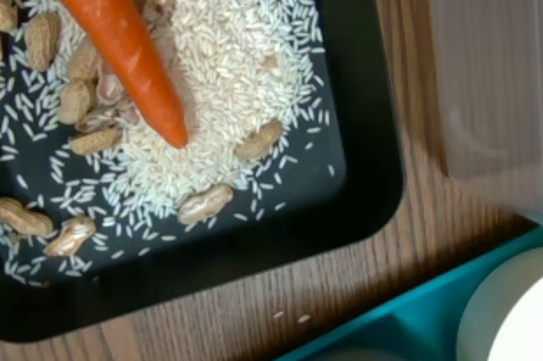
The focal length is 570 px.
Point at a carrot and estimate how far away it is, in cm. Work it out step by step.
Position in the image: (109, 21)
Edge pixels: (88, 38), (136, 2)
Span in the image = √((136 - 88)² + (38 - 2)²) = 60 px
Real span ≈ 2.2 cm
Distance = focal length × real span / span in the image = 570 × 2.2 / 60 = 20.9 cm
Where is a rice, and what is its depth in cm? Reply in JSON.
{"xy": [204, 83], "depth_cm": 24.0}
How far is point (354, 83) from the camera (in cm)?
24.6
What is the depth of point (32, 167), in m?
0.245
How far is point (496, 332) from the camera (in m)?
0.261
